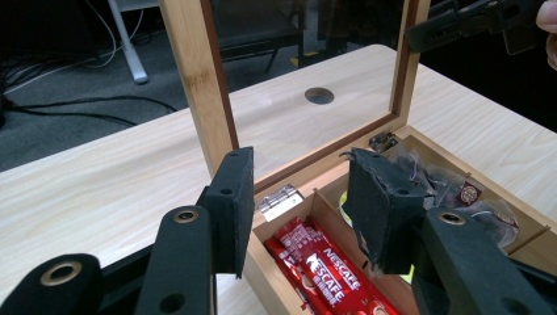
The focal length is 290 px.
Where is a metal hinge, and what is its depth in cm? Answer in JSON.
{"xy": [285, 198], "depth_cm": 24.6}
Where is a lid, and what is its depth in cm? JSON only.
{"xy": [322, 127], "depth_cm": 25.8}
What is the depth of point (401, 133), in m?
0.312
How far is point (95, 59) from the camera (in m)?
1.707
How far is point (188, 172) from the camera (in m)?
0.356
